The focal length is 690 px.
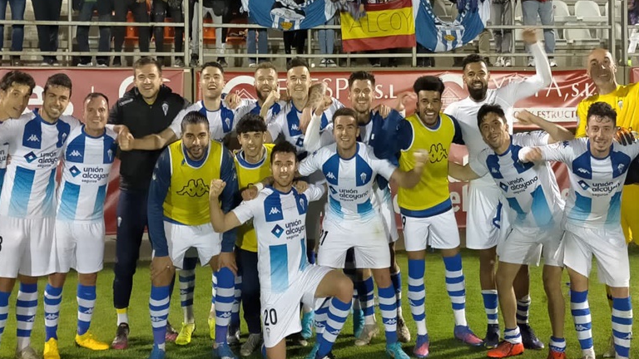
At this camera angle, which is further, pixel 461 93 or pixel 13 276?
pixel 461 93

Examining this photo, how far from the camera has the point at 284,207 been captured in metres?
5.19

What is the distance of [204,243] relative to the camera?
17.6 ft

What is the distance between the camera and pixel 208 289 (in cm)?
771

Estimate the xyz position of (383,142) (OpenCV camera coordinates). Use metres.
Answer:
(0.51, -0.30, 5.49)

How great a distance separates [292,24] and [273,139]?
3.56m

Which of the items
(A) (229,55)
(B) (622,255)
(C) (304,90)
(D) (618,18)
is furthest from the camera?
(D) (618,18)

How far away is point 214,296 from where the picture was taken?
5.49 meters

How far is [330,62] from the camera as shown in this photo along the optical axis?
9927 mm

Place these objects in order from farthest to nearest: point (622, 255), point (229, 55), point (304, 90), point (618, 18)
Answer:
point (618, 18), point (229, 55), point (304, 90), point (622, 255)

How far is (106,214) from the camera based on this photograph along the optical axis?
897 cm

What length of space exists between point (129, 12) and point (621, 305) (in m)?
7.26

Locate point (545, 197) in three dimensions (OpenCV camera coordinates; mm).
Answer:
(1729, 136, 5235)

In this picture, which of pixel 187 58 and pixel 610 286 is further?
pixel 187 58

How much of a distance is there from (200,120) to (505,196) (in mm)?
2395

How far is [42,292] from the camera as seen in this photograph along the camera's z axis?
7.39 metres

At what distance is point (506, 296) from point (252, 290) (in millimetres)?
1989

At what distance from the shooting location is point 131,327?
634 cm

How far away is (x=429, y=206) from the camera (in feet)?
18.0

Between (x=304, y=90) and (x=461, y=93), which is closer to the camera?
(x=304, y=90)

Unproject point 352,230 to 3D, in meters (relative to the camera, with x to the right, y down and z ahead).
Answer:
(0.25, 0.39, 5.26)

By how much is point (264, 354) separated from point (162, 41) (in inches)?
207

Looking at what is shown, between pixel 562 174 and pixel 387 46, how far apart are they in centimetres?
310
